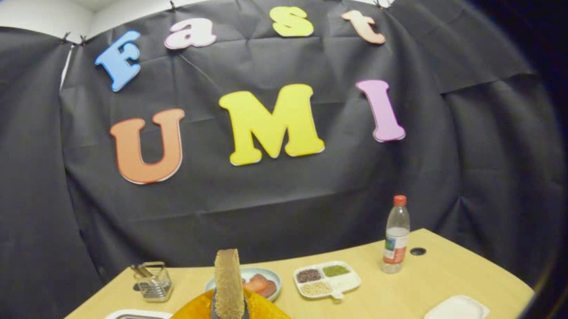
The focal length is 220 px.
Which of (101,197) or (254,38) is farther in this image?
(254,38)

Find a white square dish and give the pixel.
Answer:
(455, 317)

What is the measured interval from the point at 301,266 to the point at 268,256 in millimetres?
206

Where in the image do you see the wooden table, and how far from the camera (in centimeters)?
(405, 304), 32.3 centimeters

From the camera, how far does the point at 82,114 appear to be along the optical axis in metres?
0.652

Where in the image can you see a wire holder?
[153, 280]

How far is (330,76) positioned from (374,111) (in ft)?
0.800

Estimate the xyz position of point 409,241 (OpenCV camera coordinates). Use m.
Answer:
(0.469, 0.304, 0.655)

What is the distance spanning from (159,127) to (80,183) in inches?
17.14

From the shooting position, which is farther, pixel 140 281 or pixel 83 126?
pixel 83 126

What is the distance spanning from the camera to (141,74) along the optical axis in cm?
76.3

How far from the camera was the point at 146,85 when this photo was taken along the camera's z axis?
767 millimetres

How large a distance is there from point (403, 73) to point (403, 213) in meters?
0.803

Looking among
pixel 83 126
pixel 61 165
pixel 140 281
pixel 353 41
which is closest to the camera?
pixel 140 281

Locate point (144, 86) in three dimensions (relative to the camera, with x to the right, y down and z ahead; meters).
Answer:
(-0.558, -0.385, 0.766)

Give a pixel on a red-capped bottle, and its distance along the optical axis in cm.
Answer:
(396, 234), 47.5 cm

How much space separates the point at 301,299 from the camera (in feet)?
1.397

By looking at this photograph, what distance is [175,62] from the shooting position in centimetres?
78.9

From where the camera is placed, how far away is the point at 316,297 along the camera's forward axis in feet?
1.356

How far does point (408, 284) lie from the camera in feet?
1.303

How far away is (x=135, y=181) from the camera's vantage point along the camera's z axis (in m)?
0.711
